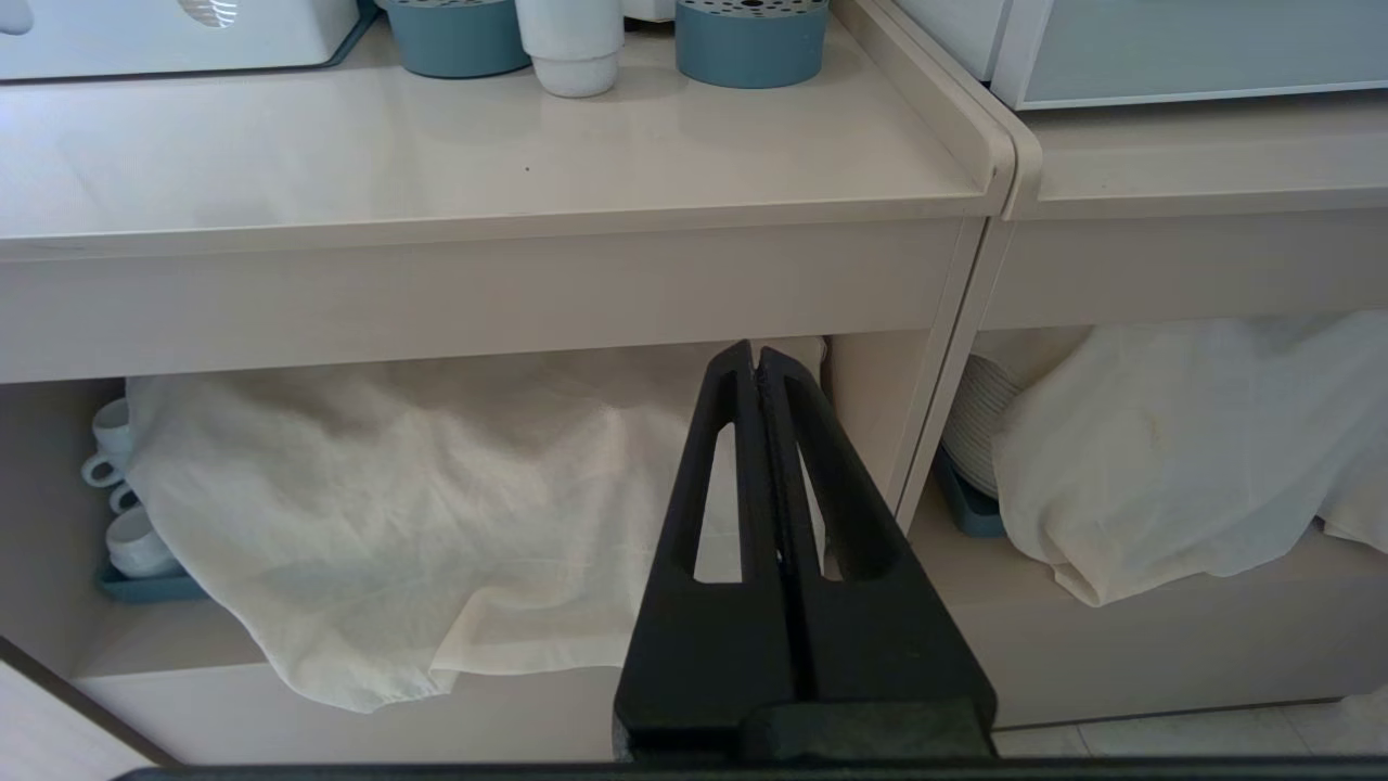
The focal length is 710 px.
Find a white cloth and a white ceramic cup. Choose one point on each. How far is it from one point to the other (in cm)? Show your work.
White cloth: pixel (407, 508), depth ≈ 69.2 cm
White ceramic cup: pixel (142, 557), depth ≈ 72.8 cm
Difference in the image plane ≈ 29.8 cm
Depth difference = 72.8 - 69.2 = 3.6 cm
Straight-line distance = sqrt(difference in the image plane^2 + depth difference^2) = sqrt(29.8^2 + 3.6^2) = 30.0 cm
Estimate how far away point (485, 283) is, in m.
0.422
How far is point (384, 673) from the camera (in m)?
0.721
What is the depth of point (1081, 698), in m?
0.976
